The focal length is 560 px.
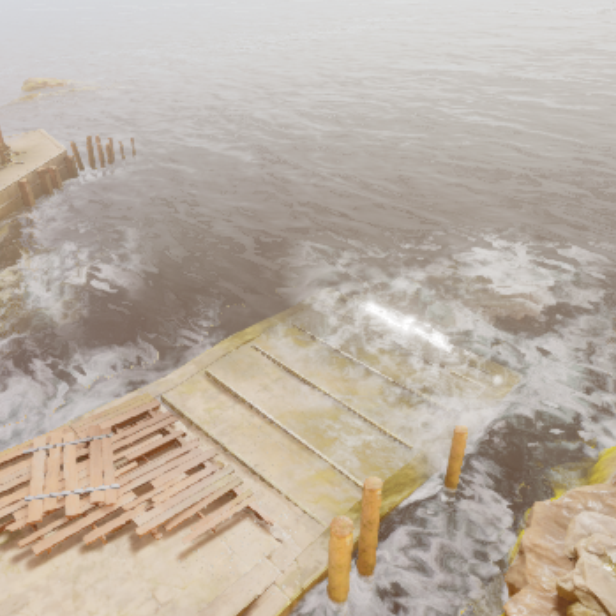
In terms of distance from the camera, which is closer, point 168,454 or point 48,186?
point 168,454

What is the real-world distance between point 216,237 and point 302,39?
60.4 metres

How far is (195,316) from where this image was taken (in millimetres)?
20060

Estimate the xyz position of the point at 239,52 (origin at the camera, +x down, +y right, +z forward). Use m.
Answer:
(-33.30, -9.01, 70.05)

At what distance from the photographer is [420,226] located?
82.7 ft

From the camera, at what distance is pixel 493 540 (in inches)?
501

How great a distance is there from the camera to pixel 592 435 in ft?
49.5

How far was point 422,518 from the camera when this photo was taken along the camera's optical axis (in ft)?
43.1

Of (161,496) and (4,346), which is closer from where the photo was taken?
(161,496)

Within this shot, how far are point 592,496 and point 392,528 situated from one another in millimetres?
3895

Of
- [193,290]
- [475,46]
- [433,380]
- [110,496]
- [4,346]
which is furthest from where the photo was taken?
[475,46]

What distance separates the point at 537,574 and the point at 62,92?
182 feet

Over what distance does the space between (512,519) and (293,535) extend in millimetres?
4971

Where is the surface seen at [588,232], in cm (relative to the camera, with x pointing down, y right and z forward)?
(-324, 1142, 2408)

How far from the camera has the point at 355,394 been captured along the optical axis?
1519cm

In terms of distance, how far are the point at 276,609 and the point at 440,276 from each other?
13.5m

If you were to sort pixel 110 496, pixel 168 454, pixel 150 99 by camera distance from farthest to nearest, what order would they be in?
pixel 150 99
pixel 168 454
pixel 110 496

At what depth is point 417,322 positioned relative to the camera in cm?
1834

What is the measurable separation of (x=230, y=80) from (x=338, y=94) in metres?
14.1

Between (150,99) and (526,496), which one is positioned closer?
(526,496)

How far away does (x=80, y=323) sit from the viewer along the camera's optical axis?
1918 cm

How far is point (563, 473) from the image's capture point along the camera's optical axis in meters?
13.3

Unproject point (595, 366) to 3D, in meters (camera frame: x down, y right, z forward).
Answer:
(1.57, 8.18, 17.21)
